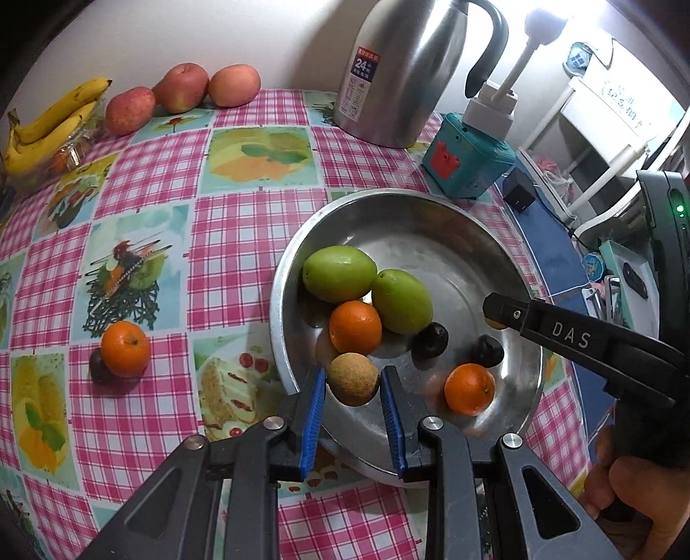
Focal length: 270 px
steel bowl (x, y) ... (431,206)
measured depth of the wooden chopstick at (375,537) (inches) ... not in frame
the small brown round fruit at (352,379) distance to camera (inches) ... 4.4
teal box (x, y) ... (467,161)
